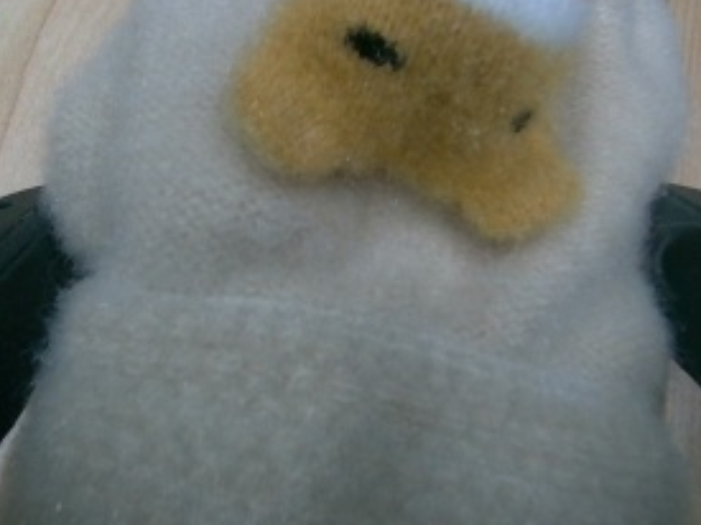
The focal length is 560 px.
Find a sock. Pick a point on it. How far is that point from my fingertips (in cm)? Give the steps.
Where the fingertips would meet: pixel (340, 195), depth ≈ 10.8 cm
Sock: pixel (350, 207), depth ≈ 6.5 cm
Ahead = object depth - fingertip depth = 6.5 - 10.8 = -4.3 cm
Right of the fingertips ≈ -0.1 cm
Down from the fingertips ≈ 0.3 cm
Straight-line distance = sqrt(ahead^2 + right^2 + down^2) = sqrt((-4.3)^2 + (-0.1)^2 + 0.3^2) = 4.3 cm
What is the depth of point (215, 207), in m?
0.064
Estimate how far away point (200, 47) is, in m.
0.069
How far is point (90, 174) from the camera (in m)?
0.073
